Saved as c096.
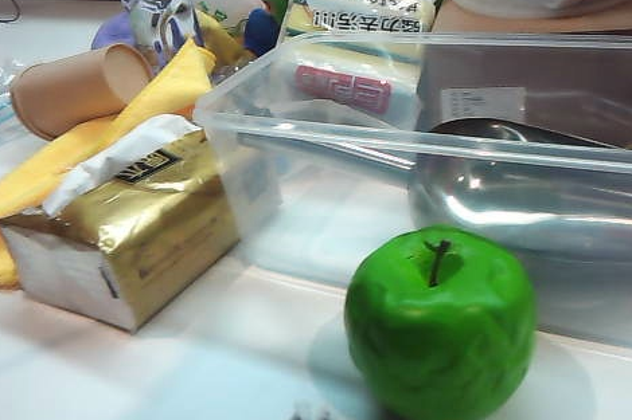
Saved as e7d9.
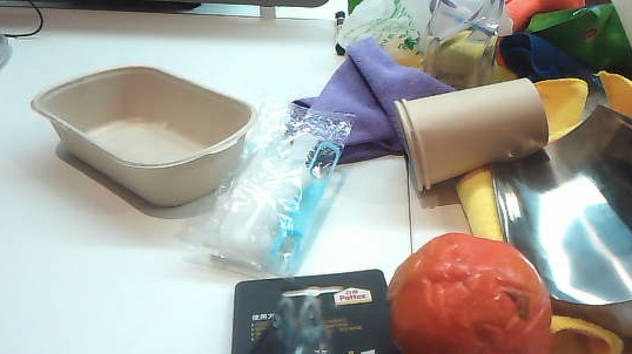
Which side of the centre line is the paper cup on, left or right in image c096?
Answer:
left
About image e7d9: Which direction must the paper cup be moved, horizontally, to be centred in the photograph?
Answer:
left
